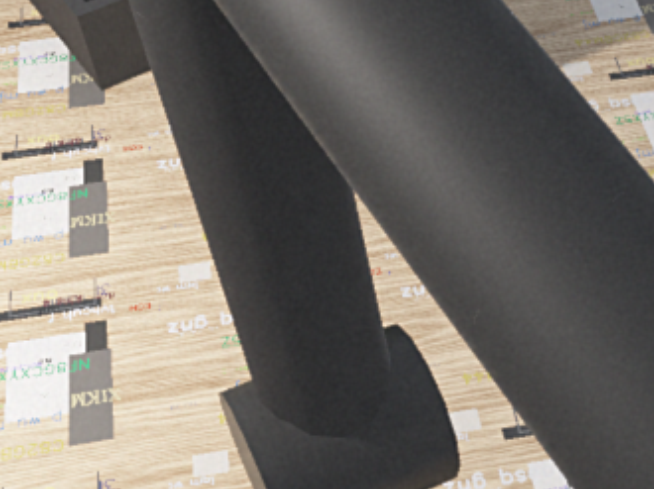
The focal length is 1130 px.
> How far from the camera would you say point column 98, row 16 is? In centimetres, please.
96.6 cm
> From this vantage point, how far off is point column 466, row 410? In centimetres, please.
75.9 cm
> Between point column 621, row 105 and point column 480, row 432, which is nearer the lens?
point column 480, row 432
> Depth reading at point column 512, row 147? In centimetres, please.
27.4 cm
